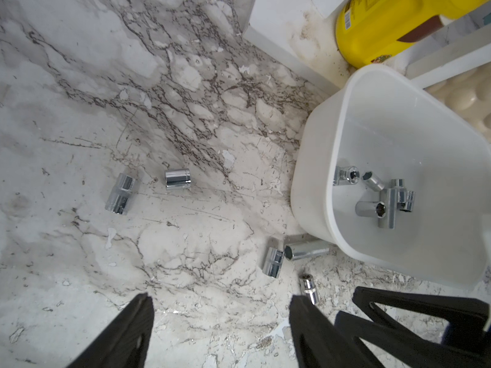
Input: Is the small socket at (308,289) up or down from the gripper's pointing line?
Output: down
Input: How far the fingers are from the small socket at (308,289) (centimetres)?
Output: roughly 16.8 centimetres
